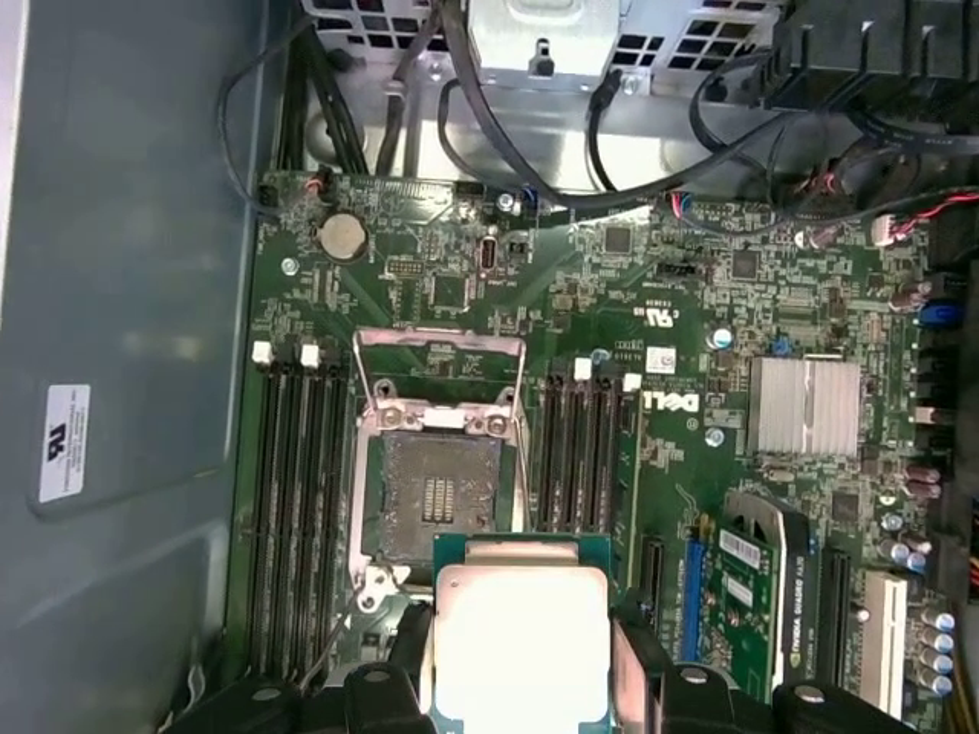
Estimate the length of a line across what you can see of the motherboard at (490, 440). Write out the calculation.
Physical span: about 30.5 cm
Edges: (240, 421), (927, 475)
Apparent span = sqrt((927 - 240)^2 + (475 - 421)^2) = 689 px
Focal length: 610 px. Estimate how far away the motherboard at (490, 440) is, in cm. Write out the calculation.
Depth = focal length * physical span / apparent span = 610 * 30.5 / 689 = 27.0 cm
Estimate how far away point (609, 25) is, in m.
0.195
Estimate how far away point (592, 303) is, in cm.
27.5
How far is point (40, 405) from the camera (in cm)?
15.1
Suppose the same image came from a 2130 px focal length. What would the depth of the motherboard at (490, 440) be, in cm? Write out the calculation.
Depth = focal length * physical span / apparent span = 2130 * 30.5 / 689 = 94.3 cm
